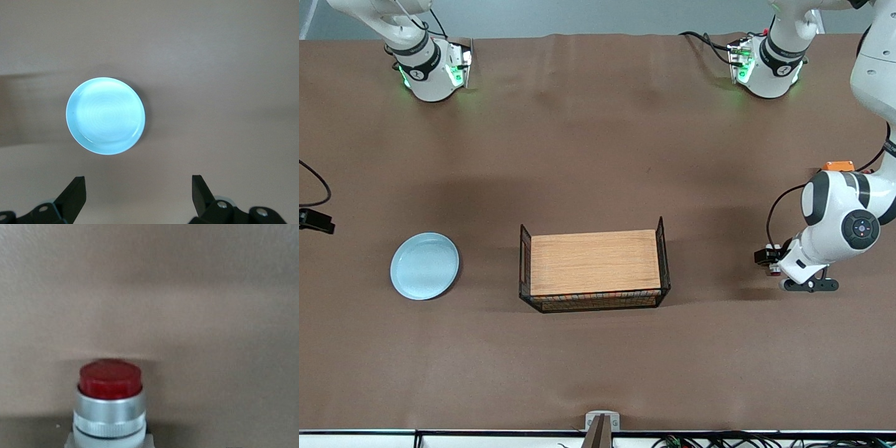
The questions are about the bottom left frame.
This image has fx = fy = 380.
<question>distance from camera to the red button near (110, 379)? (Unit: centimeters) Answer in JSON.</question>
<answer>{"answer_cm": 13.7}</answer>
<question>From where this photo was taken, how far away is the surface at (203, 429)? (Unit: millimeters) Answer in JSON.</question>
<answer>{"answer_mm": 169}</answer>
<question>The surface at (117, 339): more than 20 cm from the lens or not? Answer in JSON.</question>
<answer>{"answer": false}</answer>
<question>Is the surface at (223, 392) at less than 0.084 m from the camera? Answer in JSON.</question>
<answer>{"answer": false}</answer>
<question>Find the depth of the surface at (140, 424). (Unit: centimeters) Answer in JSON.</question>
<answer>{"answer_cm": 14.4}</answer>
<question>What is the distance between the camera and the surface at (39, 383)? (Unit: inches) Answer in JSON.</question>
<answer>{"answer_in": 6.2}</answer>
